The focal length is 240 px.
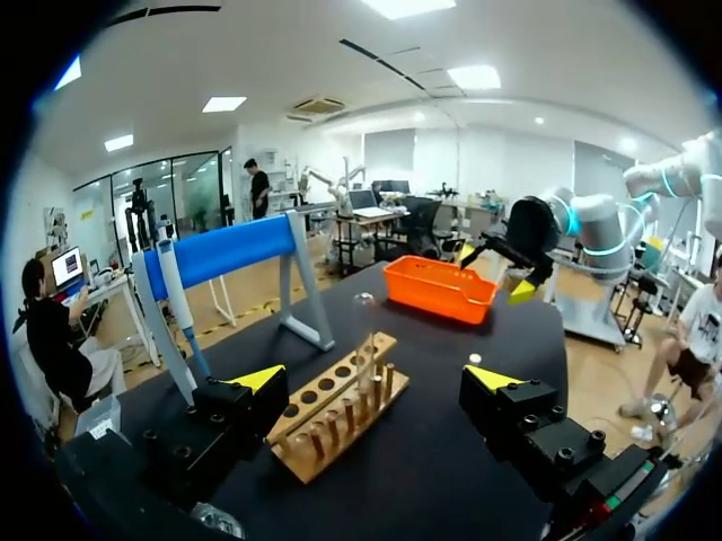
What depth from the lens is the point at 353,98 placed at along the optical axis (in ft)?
10.31

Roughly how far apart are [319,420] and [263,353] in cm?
22.4

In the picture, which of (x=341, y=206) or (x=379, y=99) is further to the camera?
(x=379, y=99)

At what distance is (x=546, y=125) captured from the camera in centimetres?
274.0

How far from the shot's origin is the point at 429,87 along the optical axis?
257.3 cm

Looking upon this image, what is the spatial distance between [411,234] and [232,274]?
2.45 metres

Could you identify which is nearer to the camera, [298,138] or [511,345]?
[511,345]

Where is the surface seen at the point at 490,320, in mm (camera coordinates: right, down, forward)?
(298, 98, 557)

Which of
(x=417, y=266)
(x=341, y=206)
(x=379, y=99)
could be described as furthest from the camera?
(x=379, y=99)

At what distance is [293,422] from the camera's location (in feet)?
0.73

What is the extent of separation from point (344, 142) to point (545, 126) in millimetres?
4675

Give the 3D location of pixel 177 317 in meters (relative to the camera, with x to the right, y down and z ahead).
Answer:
(-0.254, 0.045, 0.232)

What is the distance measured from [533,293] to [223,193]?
6.20 metres

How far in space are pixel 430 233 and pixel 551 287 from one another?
114.8cm

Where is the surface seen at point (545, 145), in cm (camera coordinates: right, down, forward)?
(339.1, -269.4, 323.8)

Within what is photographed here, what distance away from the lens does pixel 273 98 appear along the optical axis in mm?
2673

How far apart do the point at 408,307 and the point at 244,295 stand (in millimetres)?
2282

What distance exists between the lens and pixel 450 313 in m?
0.57

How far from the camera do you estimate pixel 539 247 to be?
0.30 meters

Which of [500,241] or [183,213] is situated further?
[183,213]

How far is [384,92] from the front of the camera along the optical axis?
2.91 m

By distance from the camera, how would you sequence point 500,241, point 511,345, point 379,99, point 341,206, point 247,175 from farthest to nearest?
point 247,175, point 379,99, point 341,206, point 511,345, point 500,241

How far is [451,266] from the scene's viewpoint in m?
0.67
